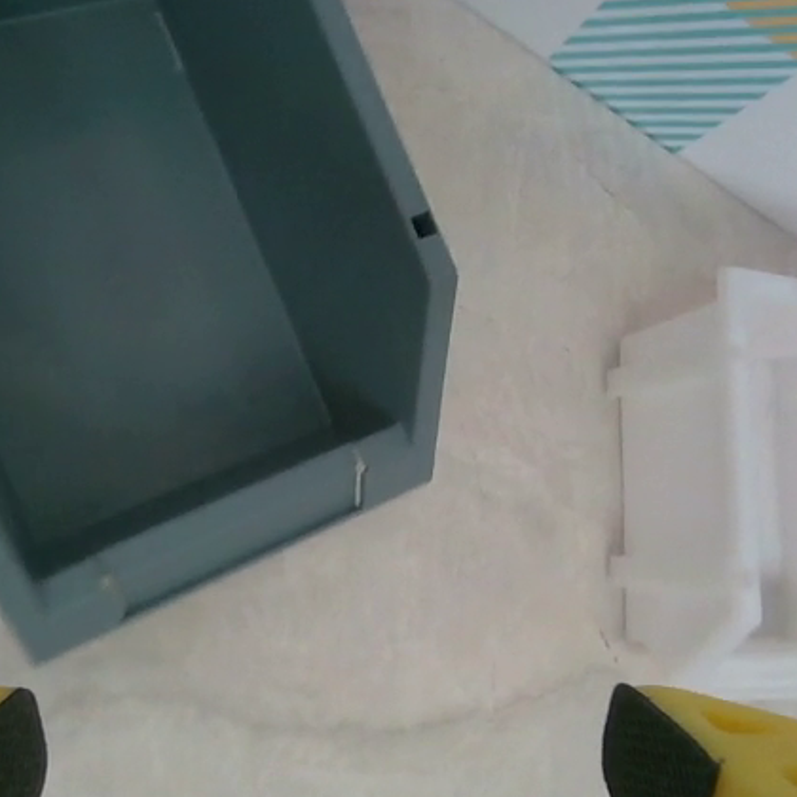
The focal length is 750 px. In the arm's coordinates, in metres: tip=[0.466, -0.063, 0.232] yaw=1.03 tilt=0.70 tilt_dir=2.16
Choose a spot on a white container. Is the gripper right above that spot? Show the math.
White container: pixel (773, 570)
Where the gripper would land: (139, 621)
Gap right in the image ~ 0.317 m
Gap up in the image ~ 0.016 m
Image right, in the arm's axes = (cos(yaw), sin(yaw)) = (cos(1.03), sin(1.03)) = (0.515, 0.857)
Image up, in the arm's axes = (-sin(yaw), cos(yaw)) = (-0.857, 0.515)
Move = gap right * image right + gap up * image up = 0.317 * (0.515, 0.857) + 0.016 * (-0.857, 0.515) = (0.150, 0.280) m
Target = tip + move = (0.466, -0.063) + (0.150, 0.280) = (0.616, 0.217) m
Length of the move = sqrt(0.150**2 + 0.280**2) = 0.318 m
Lined up (within 0.02 m)? 0.318 >= 0.02, so no
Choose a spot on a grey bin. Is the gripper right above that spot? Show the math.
Grey bin: pixel (124, 219)
Where the gripper would land: (139, 621)
Gap right in the image ~ -0.012 m
Gap up in the image ~ 0.161 m
Image right, in the arm's axes = (cos(yaw), sin(yaw)) = (cos(1.03), sin(1.03)) = (0.515, 0.857)
Image up, in the arm's axes = (-sin(yaw), cos(yaw)) = (-0.857, 0.515)
Move = gap right * image right + gap up * image up = -0.012 * (0.515, 0.857) + 0.161 * (-0.857, 0.515) = (-0.144, 0.073) m
Target = tip + move = (0.466, -0.063) + (-0.144, 0.073) = (0.322, 0.010) m
Length of the move = sqrt((-0.144)**2 + 0.073**2) = 0.161 m
Lined up (within 0.02 m)? 0.161 >= 0.02, so no
